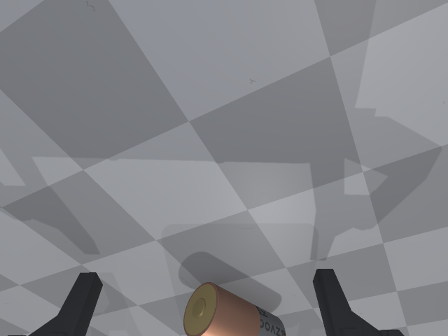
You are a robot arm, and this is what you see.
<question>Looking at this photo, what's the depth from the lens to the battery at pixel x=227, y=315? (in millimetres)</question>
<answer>135</answer>
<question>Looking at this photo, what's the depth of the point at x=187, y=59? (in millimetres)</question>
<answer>80</answer>
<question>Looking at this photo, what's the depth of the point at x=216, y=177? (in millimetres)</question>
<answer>106</answer>
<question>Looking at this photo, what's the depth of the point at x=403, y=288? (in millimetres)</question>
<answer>150</answer>
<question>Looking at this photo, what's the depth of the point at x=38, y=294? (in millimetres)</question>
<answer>163</answer>
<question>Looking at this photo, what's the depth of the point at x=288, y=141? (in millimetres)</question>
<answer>96</answer>
